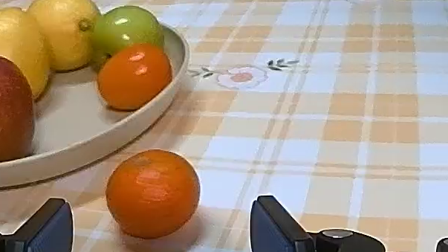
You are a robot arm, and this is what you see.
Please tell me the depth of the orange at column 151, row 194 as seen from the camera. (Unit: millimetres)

About 210 millimetres from the camera.

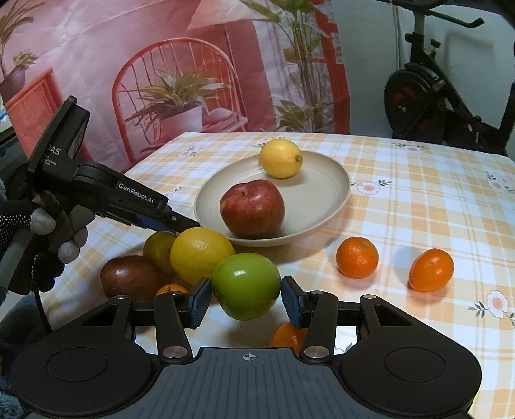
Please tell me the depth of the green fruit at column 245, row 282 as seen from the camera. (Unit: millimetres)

About 129 millimetres from the camera.

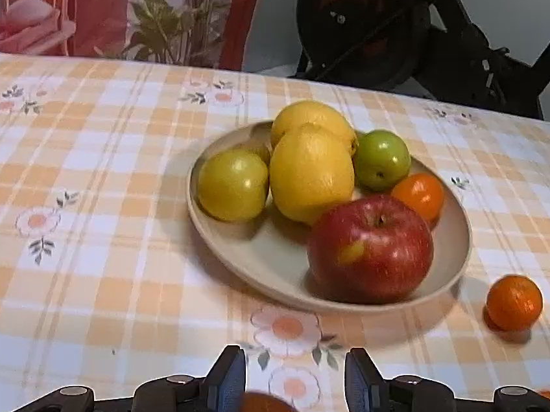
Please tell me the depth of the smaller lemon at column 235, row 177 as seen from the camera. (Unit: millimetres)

About 292 millimetres from the camera.

